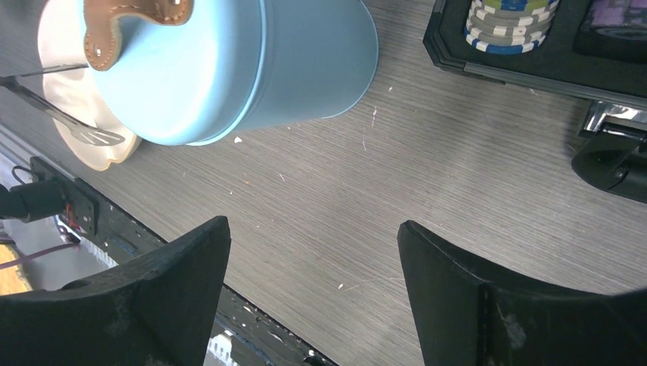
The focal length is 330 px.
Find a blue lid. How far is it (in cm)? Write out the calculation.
Position in the image: (178, 85)
Opposite edges: (177, 26), (185, 143)
Size in pixels = √((185 - 177)² + (143 - 26)²) = 117 px
Real size ≈ 5.0 cm
Distance from the camera = focal length · real size / size in pixels = 330 · 5.0 / 117 = 14.1 cm
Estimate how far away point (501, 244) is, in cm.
24.8
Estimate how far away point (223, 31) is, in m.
0.124
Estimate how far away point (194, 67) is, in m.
0.132
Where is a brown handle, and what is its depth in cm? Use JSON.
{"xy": [101, 51], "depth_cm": 15.4}
